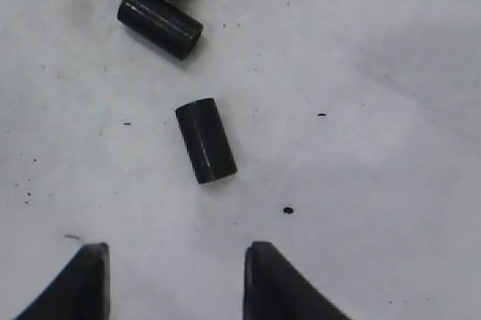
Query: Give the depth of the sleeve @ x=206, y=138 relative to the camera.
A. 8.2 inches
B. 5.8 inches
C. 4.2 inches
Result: A.
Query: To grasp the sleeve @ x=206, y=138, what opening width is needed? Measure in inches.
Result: 0.7 inches
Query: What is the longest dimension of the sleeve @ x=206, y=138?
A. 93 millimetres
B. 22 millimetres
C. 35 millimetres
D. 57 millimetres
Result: C.
